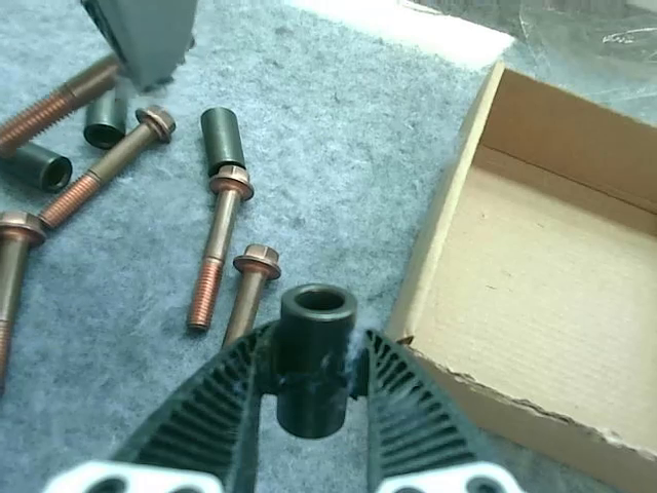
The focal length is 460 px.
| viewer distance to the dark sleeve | 11 centimeters |
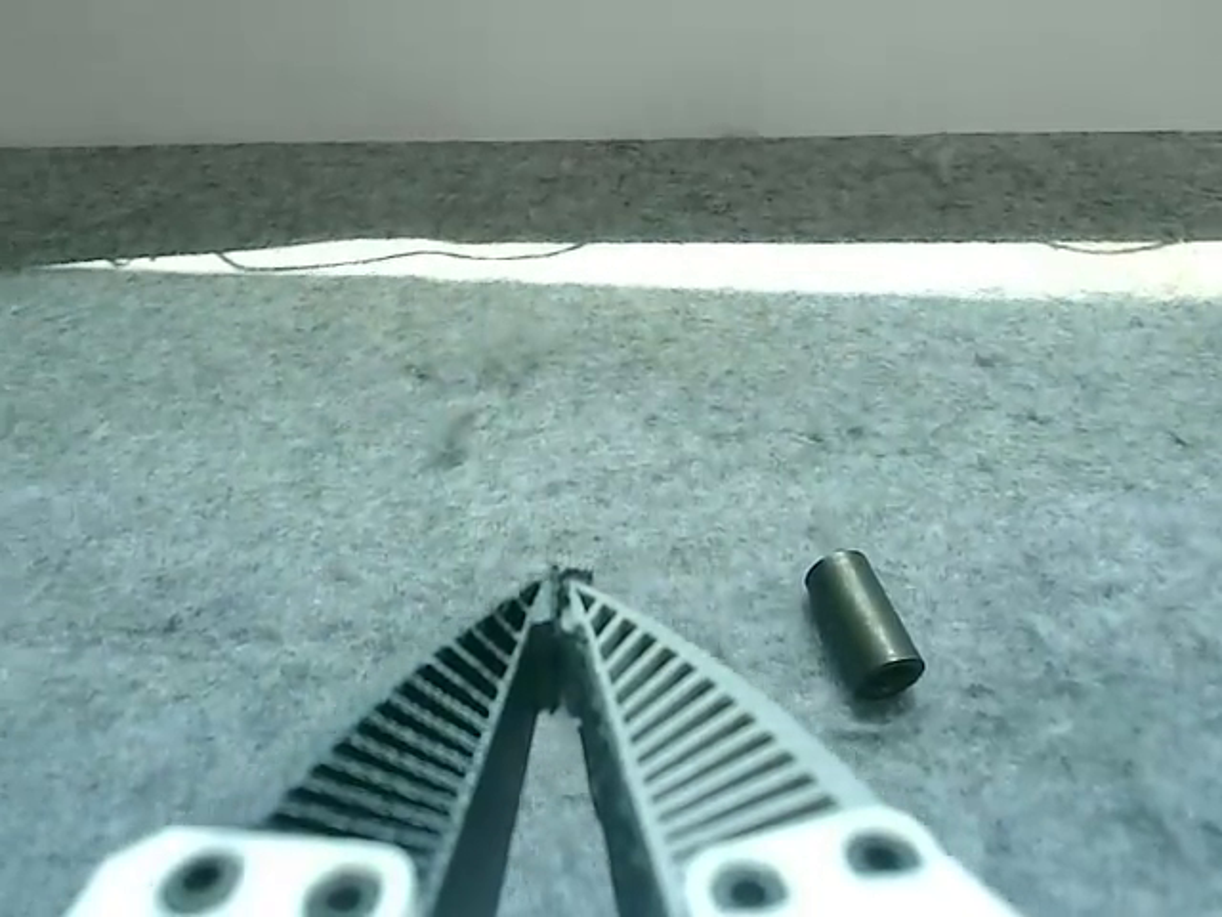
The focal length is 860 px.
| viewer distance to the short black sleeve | 21 centimeters |
